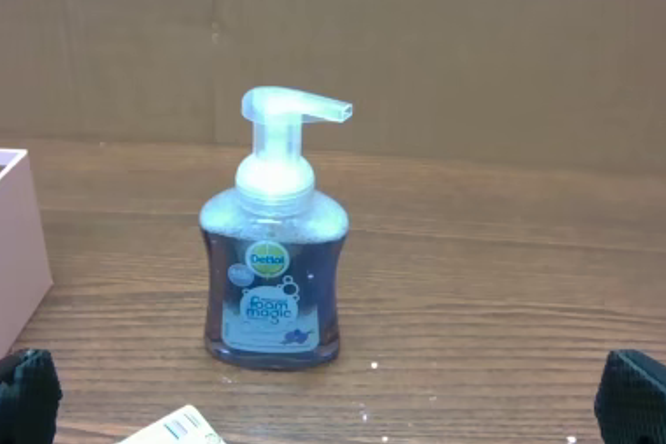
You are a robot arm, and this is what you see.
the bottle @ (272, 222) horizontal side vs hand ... Left
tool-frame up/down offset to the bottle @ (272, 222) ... Down 77 millimeters
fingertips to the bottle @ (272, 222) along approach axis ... 192 millimeters
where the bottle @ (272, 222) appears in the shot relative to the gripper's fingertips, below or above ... Above
